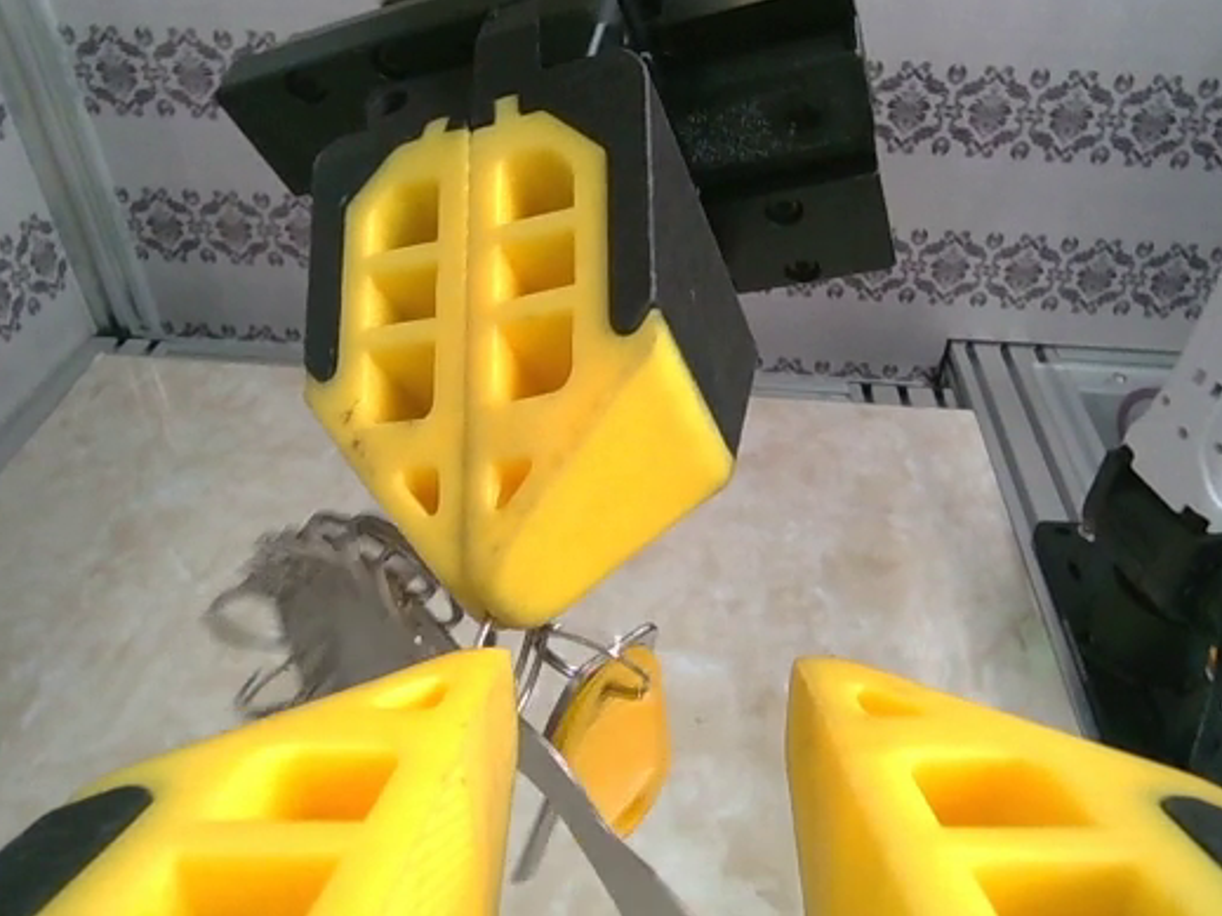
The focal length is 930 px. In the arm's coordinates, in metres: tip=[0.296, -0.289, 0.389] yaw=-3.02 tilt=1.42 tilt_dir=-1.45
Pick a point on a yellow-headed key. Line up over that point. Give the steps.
Yellow-headed key: at (622, 731)
Spot straight below the gripper: below the image
Offset right in the image: about -0.005 m
Offset up in the image: about 0.027 m
Image right, in the arm's axes = (cos(yaw), sin(yaw)) = (cos(-3.02), sin(-3.02)) = (-0.993, -0.121)
Image up, in the arm's axes = (-sin(yaw), cos(yaw)) = (0.121, -0.993)
Move = offset right * image right + offset up * image up = -0.005 * (-0.993, -0.121) + 0.027 * (0.121, -0.993) = (0.008, -0.026) m
Goal = tip + move = (0.296, -0.289) + (0.008, -0.026) = (0.304, -0.315) m
Distance to move = sqrt(0.008^2 + (-0.026)^2) = 0.027 m
Lined up already (within 0.02 m)? 0.027 >= 0.02, so no
